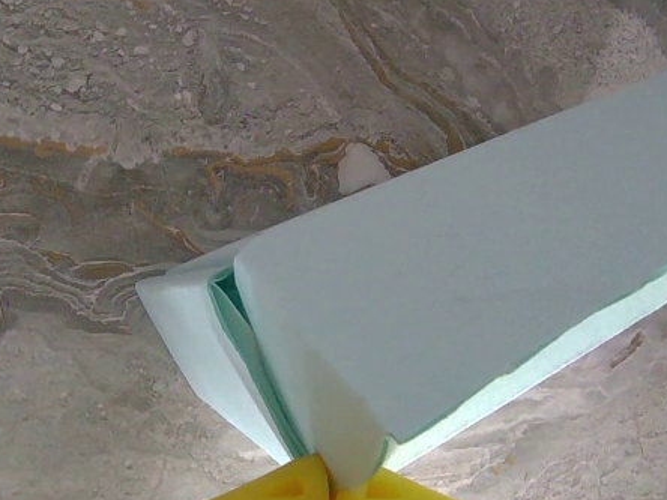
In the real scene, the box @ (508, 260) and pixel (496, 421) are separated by 165 mm, point to point.
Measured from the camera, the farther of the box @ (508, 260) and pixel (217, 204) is pixel (217, 204).
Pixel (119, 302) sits 175 mm from the camera.
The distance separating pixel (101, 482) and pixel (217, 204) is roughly 91 mm.
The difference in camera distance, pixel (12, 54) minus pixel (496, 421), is -61 mm.
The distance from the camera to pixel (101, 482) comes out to 170 mm.
